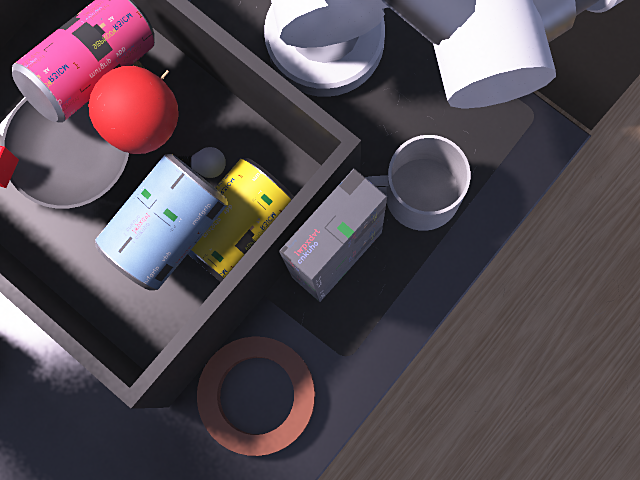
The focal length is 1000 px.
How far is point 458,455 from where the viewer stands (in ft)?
6.225

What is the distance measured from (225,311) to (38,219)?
0.267 m

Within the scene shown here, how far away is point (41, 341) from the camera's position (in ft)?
3.332

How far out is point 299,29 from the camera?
87.0cm

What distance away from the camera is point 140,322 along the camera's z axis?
1.011 m

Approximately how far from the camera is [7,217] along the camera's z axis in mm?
1034

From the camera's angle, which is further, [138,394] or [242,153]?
[242,153]

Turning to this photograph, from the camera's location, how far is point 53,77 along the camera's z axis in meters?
0.872

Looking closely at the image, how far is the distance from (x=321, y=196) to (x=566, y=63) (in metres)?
1.058

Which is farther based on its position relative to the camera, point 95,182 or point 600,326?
point 600,326

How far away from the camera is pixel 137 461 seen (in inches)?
39.08

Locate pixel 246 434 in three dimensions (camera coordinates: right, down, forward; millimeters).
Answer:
(-72, 189, 970)

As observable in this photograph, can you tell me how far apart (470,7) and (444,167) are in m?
0.238

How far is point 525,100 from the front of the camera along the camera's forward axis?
1.039m

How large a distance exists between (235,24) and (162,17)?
0.111m

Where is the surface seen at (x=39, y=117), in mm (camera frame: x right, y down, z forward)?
(-270, -118, 960)

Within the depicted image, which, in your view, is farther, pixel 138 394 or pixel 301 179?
pixel 301 179
